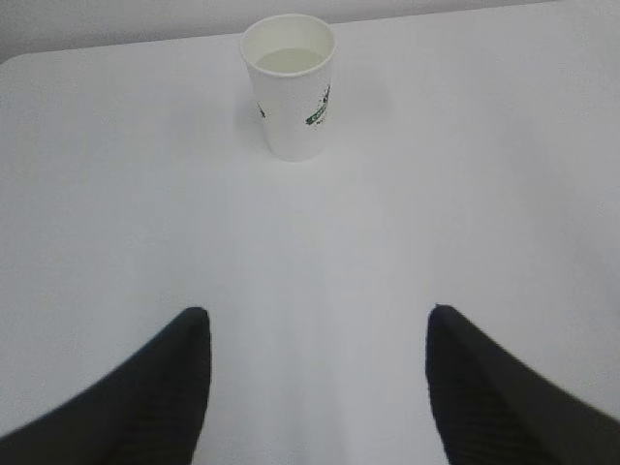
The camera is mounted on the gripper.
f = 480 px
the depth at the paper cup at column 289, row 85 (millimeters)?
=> 393 mm
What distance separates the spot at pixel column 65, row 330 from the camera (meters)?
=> 0.372 m
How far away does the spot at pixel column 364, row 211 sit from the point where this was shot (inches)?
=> 17.1 in
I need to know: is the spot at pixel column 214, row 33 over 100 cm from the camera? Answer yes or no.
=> no
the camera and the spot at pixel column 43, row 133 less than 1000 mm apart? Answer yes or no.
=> yes
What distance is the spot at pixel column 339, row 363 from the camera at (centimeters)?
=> 34.8 cm
